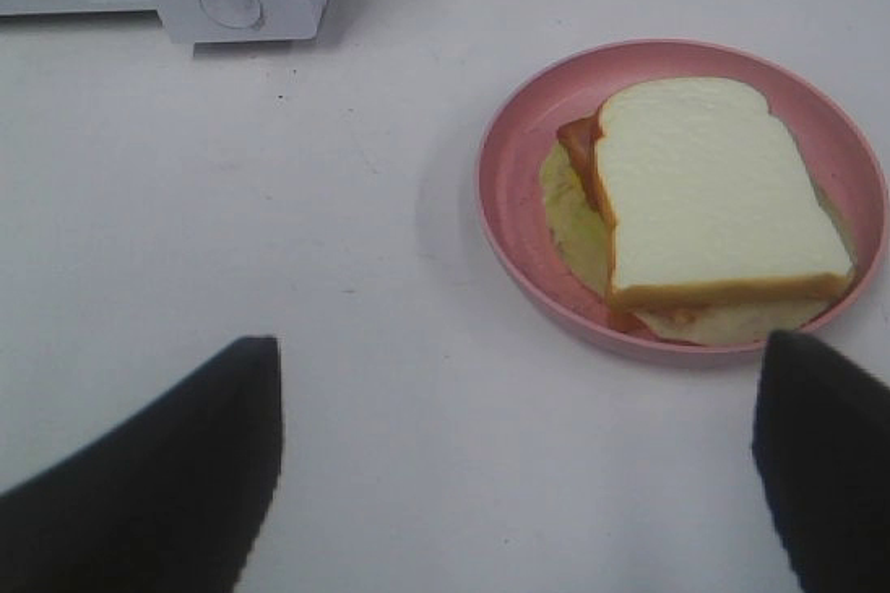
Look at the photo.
jaw tips to the pink plate located at (510,156) forward along the gripper's pointing direction (centimetres) = 33.3
the sandwich located at (707,205) from gripper fingertips (centimetres) = 28.0
